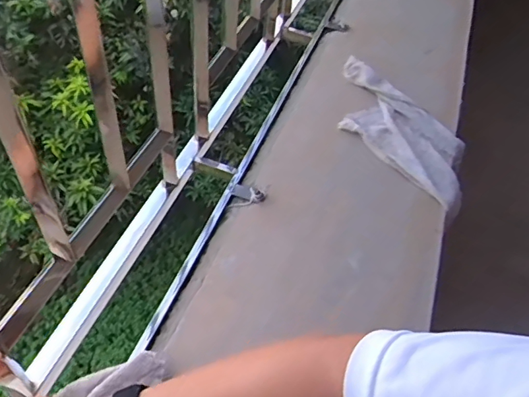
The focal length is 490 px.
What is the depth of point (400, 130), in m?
0.759
